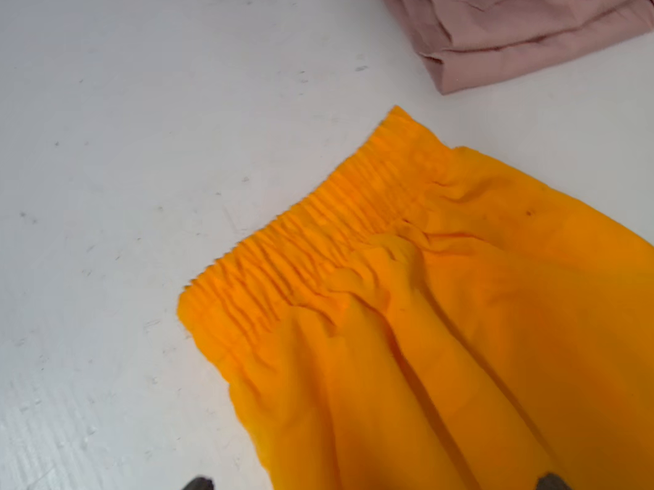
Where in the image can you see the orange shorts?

(588,380)

